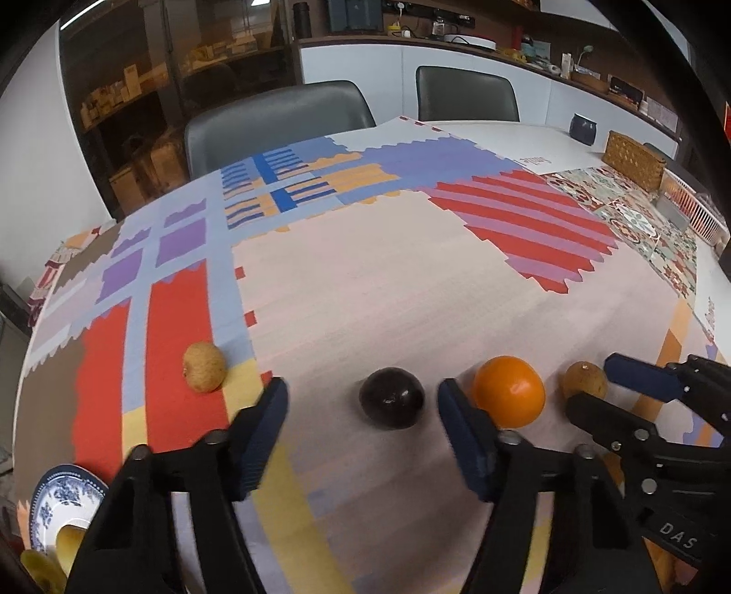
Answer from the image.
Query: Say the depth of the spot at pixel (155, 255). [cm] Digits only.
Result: 23
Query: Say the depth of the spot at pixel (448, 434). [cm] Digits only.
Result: 10
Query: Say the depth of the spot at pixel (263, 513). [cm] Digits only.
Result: 10
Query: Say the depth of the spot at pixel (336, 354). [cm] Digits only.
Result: 15
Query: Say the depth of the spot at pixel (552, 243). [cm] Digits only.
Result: 21
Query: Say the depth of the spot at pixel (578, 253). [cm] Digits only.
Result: 20
